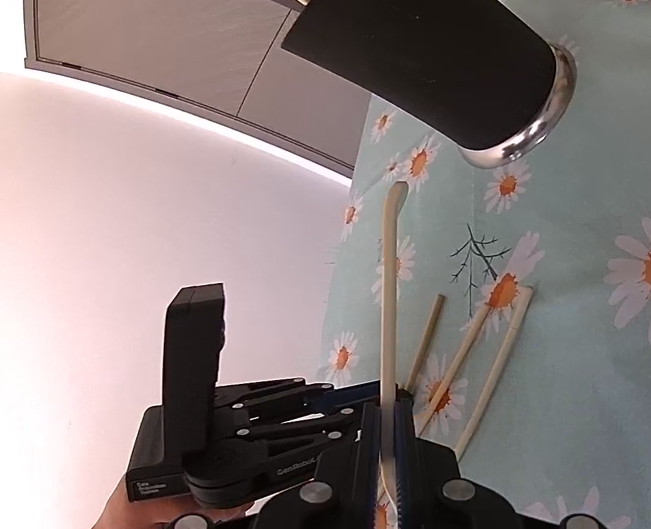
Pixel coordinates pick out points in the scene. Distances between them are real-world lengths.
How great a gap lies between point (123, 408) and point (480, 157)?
1.367m

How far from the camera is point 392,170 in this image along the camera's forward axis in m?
0.415

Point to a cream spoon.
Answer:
(391,288)

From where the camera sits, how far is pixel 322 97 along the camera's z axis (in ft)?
4.718

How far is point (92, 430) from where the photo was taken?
1127 mm

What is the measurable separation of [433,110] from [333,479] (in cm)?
22.9

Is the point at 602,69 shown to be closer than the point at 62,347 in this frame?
Yes

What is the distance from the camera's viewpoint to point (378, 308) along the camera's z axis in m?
0.339

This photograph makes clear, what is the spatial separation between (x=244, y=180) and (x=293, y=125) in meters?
0.307

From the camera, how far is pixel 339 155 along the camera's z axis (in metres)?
1.727

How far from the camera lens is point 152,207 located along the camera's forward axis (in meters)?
1.461

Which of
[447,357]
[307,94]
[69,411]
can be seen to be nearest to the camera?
[447,357]

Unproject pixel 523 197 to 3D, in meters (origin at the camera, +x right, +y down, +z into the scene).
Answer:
(0.119, -0.044, 0.222)

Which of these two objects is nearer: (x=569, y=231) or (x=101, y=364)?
(x=569, y=231)

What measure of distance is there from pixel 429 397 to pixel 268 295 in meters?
1.364

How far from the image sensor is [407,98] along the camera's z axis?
0.781 feet

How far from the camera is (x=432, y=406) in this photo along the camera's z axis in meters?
0.228

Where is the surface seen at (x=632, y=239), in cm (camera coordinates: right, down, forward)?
(13.8, -1.6, 14.3)
